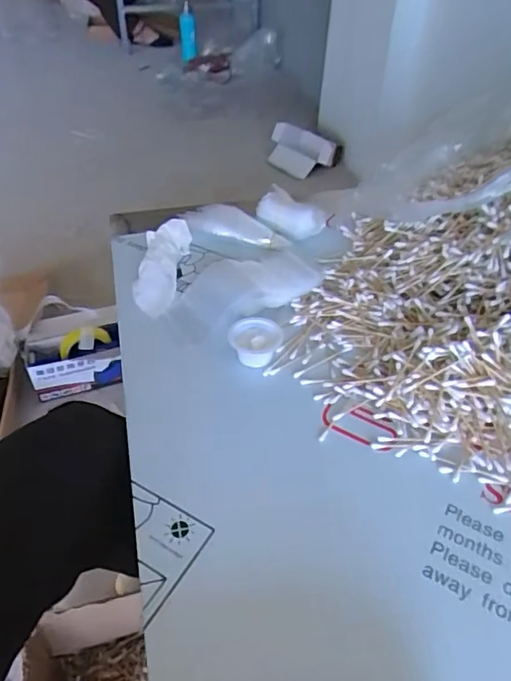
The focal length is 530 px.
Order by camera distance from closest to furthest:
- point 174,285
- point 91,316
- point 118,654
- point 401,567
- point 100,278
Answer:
point 401,567
point 174,285
point 118,654
point 91,316
point 100,278

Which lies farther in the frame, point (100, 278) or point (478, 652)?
point (100, 278)

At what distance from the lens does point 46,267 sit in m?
1.396

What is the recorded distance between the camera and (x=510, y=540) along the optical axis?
0.409 m

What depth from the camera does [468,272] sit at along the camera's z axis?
0.550 m

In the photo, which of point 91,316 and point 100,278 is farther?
point 100,278

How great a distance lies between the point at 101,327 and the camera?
3.554ft

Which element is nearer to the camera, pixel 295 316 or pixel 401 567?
pixel 401 567

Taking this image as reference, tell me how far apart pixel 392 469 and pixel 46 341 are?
0.846 meters

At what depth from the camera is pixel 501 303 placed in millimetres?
522

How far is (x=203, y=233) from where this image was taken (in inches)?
27.14

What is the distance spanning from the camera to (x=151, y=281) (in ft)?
2.019

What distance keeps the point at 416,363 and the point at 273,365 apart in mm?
137

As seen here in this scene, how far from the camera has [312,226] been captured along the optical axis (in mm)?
686

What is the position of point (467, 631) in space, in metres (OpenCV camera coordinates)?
(0.143, 0.197, 0.361)

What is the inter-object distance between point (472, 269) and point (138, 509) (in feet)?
1.305

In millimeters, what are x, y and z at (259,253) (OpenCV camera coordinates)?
(5, -108, 662)

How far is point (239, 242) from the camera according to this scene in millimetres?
686

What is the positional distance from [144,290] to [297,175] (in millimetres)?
1393

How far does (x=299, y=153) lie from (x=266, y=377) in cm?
148.5

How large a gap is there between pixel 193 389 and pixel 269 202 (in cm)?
28.9

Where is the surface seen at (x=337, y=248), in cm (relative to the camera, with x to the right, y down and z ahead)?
(10.5, -11.8, 68.5)

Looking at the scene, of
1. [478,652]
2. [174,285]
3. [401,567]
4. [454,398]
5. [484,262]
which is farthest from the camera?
[174,285]
